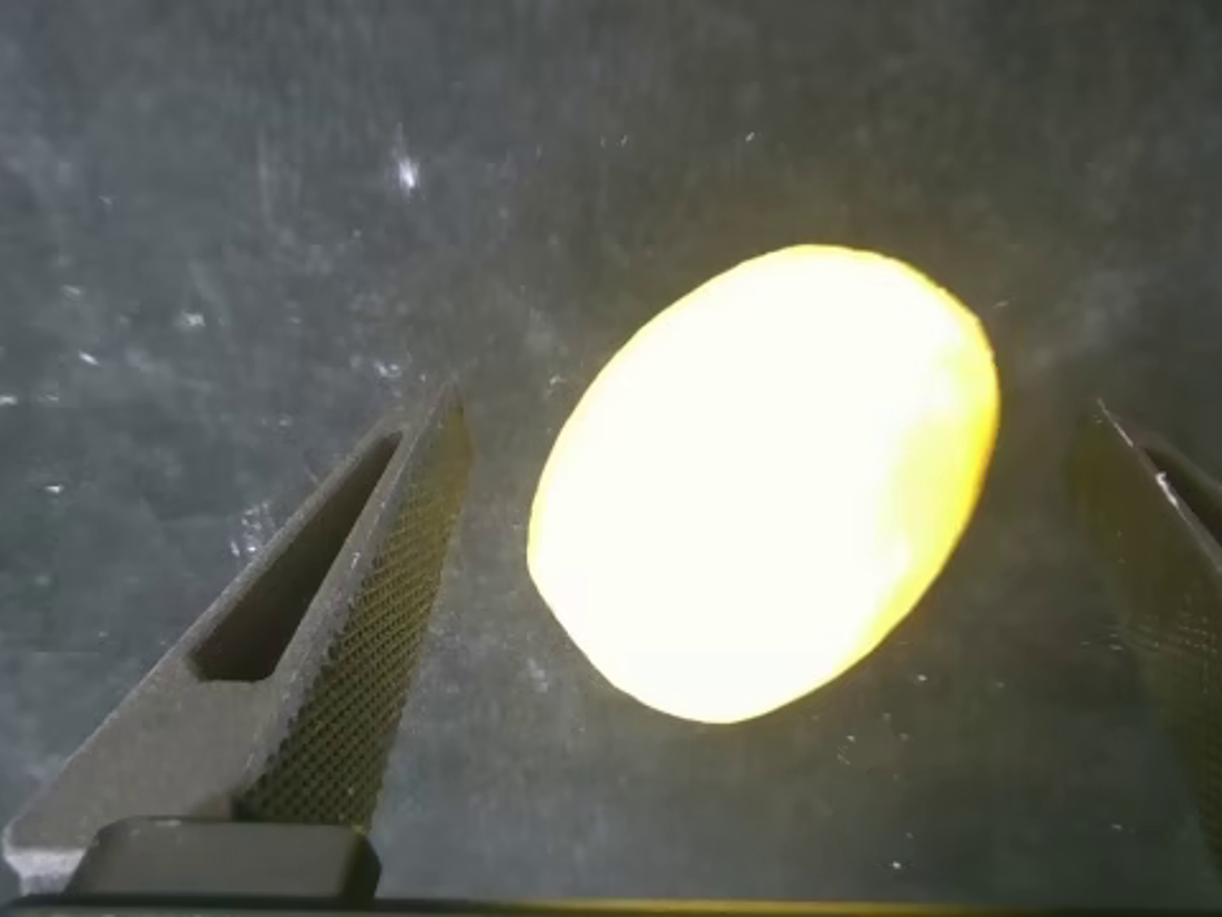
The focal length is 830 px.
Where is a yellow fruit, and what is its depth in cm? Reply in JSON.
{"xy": [757, 492], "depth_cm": 11.8}
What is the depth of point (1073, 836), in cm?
19.3
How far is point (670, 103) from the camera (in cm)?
14.2
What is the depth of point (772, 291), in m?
0.12
